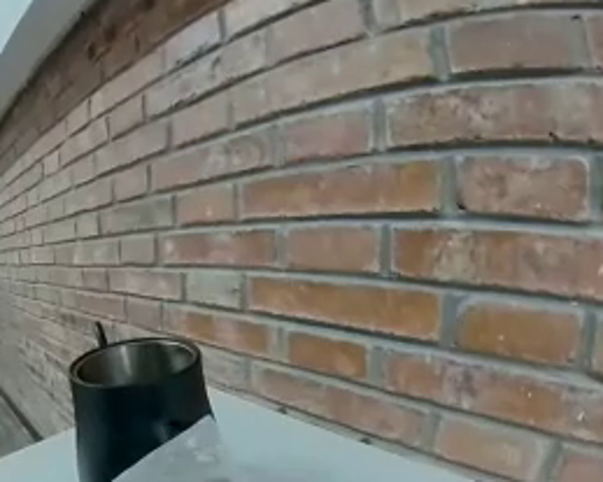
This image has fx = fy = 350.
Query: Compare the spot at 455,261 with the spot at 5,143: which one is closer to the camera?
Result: The spot at 455,261.
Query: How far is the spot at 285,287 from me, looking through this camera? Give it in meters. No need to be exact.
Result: 0.39 m.
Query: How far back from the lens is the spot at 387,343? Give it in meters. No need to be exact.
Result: 0.33 m.
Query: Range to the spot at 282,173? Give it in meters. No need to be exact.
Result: 0.38 m.
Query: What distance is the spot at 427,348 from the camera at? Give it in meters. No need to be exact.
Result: 0.31 m.
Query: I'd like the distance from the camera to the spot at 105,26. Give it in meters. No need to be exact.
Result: 0.53 m.
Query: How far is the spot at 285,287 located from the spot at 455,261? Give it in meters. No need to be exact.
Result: 0.17 m.
